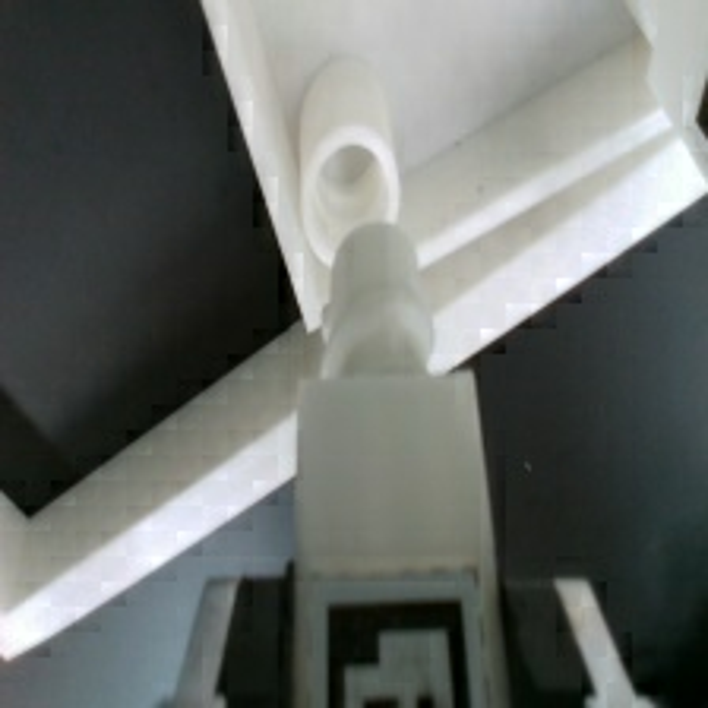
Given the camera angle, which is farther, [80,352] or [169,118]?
[80,352]

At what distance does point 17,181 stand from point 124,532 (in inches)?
3.60

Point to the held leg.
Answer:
[396,475]

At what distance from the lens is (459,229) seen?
6.97 inches

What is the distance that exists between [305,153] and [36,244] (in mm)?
109

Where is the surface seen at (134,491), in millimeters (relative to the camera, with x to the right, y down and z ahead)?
(-102, 37, 227)

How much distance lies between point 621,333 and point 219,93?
20.2 cm

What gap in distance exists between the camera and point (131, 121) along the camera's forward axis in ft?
0.578

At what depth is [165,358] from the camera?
0.725 feet

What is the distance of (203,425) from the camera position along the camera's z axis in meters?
0.223

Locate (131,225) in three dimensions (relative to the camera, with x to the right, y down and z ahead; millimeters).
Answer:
(-88, -27, 193)

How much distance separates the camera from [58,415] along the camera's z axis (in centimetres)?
22.7

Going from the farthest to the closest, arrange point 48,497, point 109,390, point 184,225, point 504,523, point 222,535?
point 504,523
point 222,535
point 48,497
point 109,390
point 184,225

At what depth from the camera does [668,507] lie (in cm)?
32.6

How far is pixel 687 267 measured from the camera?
23.9 centimetres

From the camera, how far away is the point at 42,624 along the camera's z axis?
239 millimetres

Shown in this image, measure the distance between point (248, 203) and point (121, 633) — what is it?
0.199 metres

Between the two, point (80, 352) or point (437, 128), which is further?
point (80, 352)

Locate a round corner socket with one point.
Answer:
(349, 153)
